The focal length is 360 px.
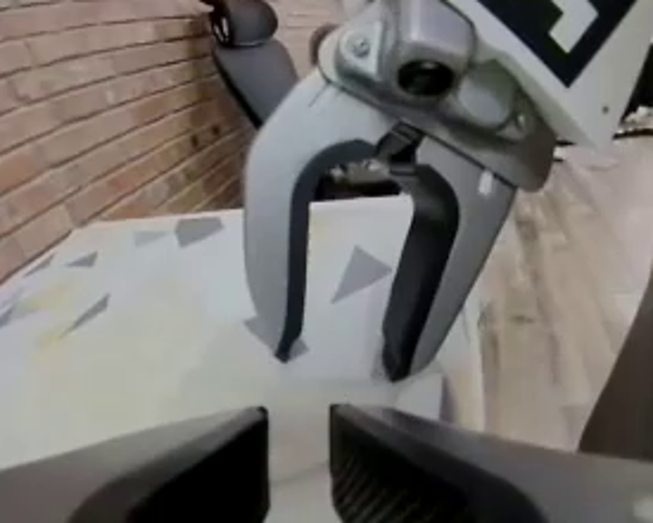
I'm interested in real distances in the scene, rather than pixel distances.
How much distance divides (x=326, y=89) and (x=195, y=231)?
1.102 ft

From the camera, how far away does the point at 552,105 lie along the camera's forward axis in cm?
10.4

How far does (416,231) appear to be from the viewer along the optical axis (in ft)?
0.495

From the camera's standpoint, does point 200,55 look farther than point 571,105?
Yes

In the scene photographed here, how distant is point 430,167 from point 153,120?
77.0cm

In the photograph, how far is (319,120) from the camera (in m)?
0.118

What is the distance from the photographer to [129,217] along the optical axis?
2.161ft

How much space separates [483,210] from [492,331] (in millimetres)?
1075

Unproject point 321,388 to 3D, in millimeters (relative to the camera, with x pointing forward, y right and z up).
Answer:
(197, -2, -72)

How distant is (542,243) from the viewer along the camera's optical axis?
4.419 feet

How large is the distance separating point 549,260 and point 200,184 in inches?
49.46

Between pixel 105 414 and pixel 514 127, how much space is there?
0.275 metres

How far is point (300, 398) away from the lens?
0.194 metres

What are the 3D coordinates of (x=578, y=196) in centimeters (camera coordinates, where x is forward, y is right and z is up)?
(156.8, 124.0, 29.8)

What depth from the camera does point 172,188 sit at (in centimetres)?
77.3

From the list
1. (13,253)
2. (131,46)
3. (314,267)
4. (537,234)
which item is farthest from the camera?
(537,234)

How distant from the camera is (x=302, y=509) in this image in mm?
142

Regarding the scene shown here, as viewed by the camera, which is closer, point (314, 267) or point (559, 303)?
point (314, 267)

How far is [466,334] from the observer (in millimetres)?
213

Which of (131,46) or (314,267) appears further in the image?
(131,46)

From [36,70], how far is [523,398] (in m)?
1.296

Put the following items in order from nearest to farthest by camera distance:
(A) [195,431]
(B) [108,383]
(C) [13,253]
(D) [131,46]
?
(A) [195,431] < (B) [108,383] < (C) [13,253] < (D) [131,46]

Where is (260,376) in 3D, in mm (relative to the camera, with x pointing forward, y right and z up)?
(213, -40, -72)
